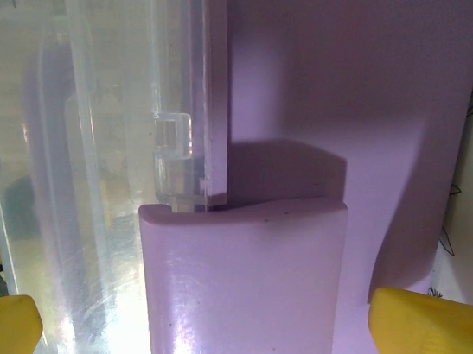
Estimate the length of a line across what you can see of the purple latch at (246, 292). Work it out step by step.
True size ~ 4.7 cm
Opposite edges: (147, 297), (337, 289)
Size in pixels = sqrt((337 - 147)**2 + (297 - 289)**2) = 190 px
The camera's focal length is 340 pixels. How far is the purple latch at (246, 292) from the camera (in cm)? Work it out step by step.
Depth = focal length * true size / size in pixels = 340 * 4.7 / 190 = 8.4 cm
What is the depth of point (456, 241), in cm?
9.2
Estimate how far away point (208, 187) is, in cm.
7.8
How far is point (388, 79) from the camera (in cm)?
7.9
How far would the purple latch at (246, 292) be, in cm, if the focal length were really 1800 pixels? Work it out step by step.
Depth = focal length * true size / size in pixels = 1800 * 4.7 / 190 = 44.5 cm
